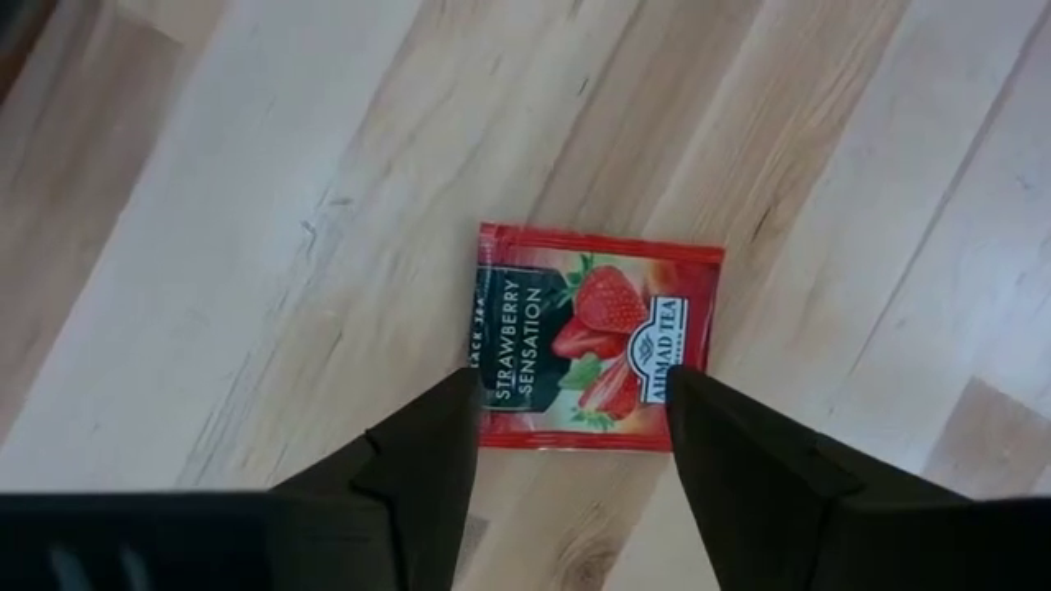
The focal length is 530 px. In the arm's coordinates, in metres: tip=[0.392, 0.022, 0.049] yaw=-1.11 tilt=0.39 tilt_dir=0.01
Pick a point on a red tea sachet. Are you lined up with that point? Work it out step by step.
Red tea sachet: at (595, 335)
Going straight down, the gripper lands at: (534, 365)
Offset right in the picture ~ 0.019 m
Offset up in the picture ~ 0.009 m
Picture right, in the arm's axes = (cos(yaw), sin(yaw)) = (cos(-1.11), sin(-1.11)) = (0.445, -0.896)
Picture up, in the arm's axes = (-sin(yaw), cos(yaw)) = (0.896, 0.445)
Move = offset right * picture right + offset up * picture up = 0.019 * (0.445, -0.896) + 0.009 * (0.896, 0.445) = (0.017, -0.013) m
Target = tip + move = (0.392, 0.022) + (0.017, -0.013) = (0.409, 0.009) m
Length of the move = sqrt(0.017**2 + (-0.013)**2) = 0.021 m
Lined up (within 0.02 m)? 0.021 >= 0.02, so no
